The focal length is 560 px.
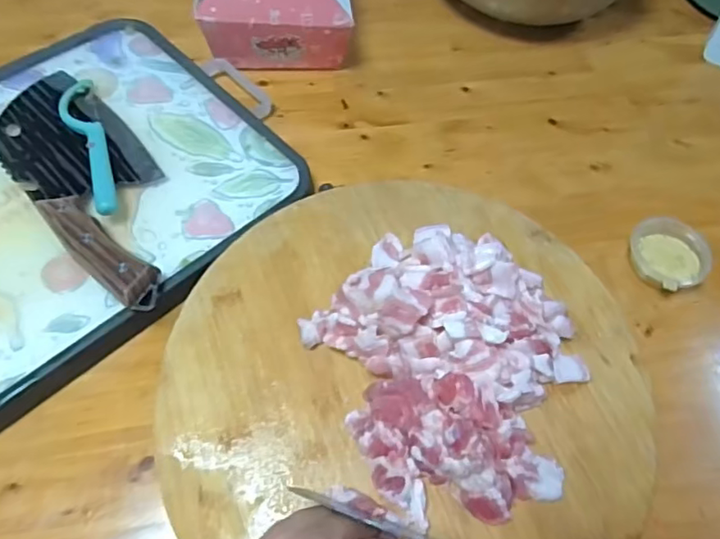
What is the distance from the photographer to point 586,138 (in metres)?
0.522

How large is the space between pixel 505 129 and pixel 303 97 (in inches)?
7.74

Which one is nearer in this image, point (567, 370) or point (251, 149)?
point (567, 370)

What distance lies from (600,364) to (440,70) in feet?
1.094

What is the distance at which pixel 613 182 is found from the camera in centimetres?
49.4

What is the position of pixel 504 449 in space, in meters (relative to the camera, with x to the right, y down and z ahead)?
(0.089, 0.110, 0.344)

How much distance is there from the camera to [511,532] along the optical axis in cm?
33.5

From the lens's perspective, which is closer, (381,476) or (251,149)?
(381,476)

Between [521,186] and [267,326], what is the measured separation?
10.13 inches

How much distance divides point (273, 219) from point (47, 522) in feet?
0.780

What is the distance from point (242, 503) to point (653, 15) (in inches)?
25.88

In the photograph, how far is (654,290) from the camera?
44.3cm

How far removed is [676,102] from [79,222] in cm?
55.5

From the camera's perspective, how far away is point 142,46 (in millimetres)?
539

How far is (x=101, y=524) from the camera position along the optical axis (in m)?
0.356

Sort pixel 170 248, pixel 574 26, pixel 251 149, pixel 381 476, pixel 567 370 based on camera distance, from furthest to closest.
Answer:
pixel 574 26, pixel 251 149, pixel 170 248, pixel 567 370, pixel 381 476

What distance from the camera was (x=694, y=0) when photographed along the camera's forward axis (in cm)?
62.8

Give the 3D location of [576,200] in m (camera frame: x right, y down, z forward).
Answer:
(0.192, -0.062, 0.485)

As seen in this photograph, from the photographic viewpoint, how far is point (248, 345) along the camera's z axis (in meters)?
0.386

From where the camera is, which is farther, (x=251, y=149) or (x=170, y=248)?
(x=251, y=149)

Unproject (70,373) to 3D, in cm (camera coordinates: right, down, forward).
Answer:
(-19.1, 6.9, 38.9)

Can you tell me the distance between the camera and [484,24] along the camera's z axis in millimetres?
597

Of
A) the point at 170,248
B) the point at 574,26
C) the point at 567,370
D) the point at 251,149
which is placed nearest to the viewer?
the point at 567,370
